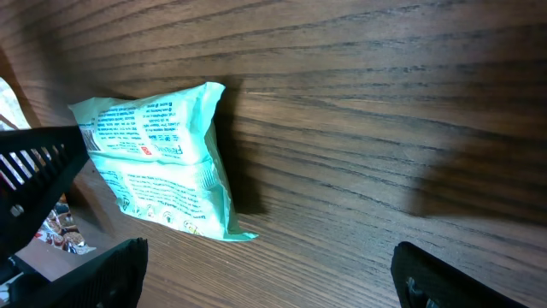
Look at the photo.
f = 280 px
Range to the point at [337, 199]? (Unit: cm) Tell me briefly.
11.8 centimetres from the camera.
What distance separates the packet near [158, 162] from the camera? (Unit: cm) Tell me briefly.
Estimated at 13.3 centimetres.
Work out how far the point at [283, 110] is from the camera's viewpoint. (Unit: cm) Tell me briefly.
About 11.2 centimetres from the camera.
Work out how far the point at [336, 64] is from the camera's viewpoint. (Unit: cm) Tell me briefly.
I'd say 9.4 centimetres.
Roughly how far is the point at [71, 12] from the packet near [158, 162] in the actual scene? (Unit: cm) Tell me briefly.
It comes to 10.2 centimetres.
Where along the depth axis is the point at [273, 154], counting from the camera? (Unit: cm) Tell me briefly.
Close to 12.5 centimetres.
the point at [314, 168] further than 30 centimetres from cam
No
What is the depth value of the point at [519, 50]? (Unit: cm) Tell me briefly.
About 7.0 centimetres from the camera.
